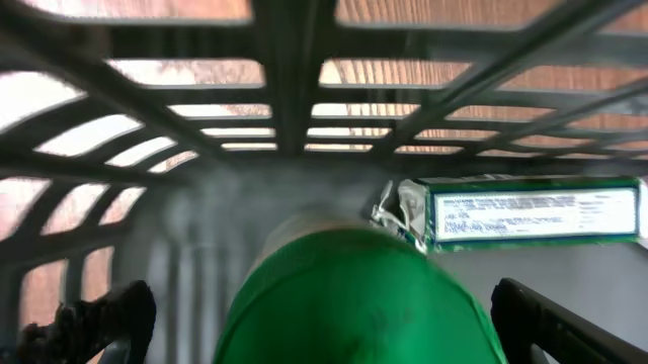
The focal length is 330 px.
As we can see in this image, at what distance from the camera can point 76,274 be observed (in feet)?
0.358

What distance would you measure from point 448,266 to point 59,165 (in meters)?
0.152

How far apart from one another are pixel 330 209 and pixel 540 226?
8.5cm

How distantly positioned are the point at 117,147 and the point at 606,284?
0.221 meters

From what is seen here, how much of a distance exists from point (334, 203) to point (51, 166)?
4.04 inches

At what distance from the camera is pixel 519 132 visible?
0.331 ft

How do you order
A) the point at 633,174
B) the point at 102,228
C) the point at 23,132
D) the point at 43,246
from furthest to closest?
the point at 633,174 → the point at 102,228 → the point at 43,246 → the point at 23,132

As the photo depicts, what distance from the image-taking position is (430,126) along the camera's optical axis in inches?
3.76

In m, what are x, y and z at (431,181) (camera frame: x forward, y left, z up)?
(0.129, -0.042, 0.001)

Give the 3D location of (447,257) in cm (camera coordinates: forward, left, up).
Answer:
(15.6, -5.8, -3.5)

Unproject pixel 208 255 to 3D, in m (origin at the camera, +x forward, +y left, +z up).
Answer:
(0.149, 0.053, -0.033)

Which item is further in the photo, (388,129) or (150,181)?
(150,181)

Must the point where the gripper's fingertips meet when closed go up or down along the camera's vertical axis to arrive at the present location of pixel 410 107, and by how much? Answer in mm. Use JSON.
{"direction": "up", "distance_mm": 52}

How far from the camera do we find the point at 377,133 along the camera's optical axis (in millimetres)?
105

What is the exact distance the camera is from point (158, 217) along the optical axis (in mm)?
140

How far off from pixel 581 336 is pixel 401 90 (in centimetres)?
6.1

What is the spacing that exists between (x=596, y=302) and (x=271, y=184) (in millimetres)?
172

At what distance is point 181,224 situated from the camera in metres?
0.144

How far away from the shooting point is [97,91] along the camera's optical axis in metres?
0.061

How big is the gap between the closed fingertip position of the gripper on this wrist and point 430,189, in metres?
0.058

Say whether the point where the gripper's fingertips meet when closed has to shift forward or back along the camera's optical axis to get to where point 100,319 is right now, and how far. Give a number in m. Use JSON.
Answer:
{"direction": "back", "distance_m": 0.022}

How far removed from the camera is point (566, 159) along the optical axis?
0.138 m

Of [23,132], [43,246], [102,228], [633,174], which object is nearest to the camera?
[23,132]

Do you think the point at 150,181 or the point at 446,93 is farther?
the point at 150,181

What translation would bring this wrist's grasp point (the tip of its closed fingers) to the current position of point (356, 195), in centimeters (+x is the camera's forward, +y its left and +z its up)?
(5.5, -1.6, 2.8)

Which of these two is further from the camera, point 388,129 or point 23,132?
point 388,129

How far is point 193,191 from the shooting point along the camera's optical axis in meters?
0.142
